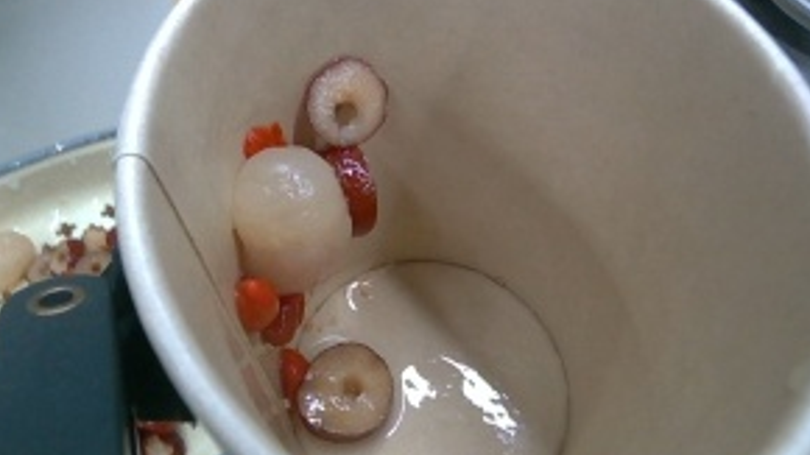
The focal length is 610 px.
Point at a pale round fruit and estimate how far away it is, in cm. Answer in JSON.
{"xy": [4, 255], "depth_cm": 22.7}
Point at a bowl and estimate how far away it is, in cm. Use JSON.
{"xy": [621, 76], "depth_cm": 9.8}
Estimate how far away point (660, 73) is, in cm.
9.2
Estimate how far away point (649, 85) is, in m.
0.094
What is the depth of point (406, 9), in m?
0.111
